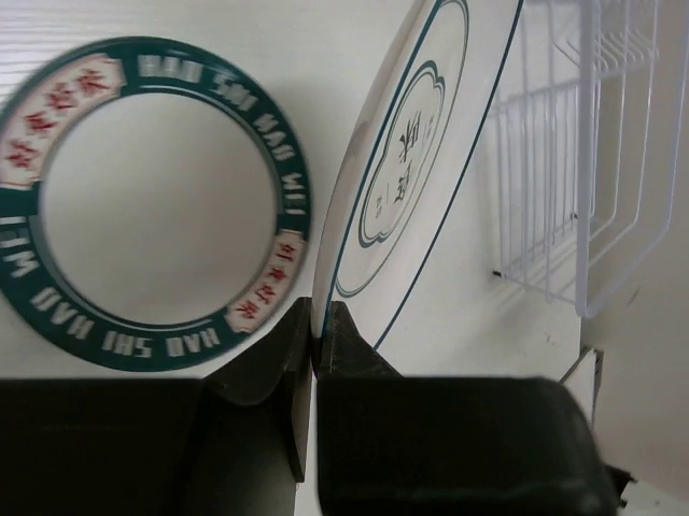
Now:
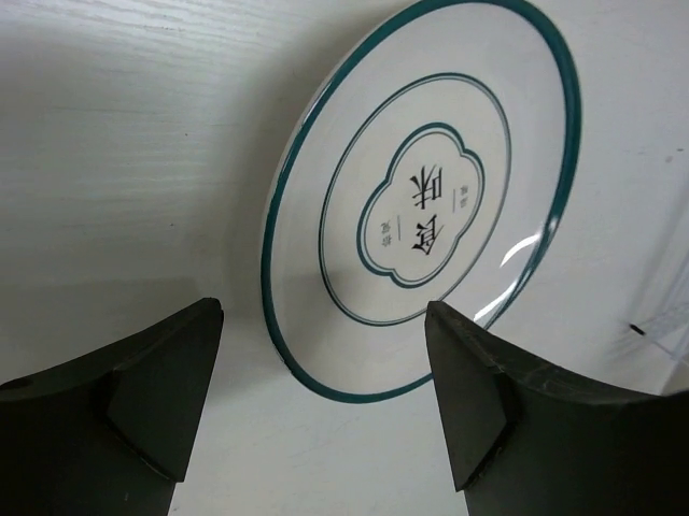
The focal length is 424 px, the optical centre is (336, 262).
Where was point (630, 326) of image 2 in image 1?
[493, 272]
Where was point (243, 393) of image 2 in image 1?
hidden
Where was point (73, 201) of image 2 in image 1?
out of view
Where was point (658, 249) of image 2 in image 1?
[478, 202]
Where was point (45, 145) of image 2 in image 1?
out of view
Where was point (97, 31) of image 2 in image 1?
out of view
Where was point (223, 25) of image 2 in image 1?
out of view
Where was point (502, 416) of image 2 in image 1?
on the gripper
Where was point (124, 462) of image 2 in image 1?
on the gripper
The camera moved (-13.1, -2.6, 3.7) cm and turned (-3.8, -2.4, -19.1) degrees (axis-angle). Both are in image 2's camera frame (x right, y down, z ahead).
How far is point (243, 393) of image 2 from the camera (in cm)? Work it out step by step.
Match in image 1: hidden, so can't triangulate
Estimated depth: about 20.4 cm
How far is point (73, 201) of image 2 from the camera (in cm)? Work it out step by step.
Match in image 1: out of view, so can't triangulate
Estimated depth: about 13.2 cm
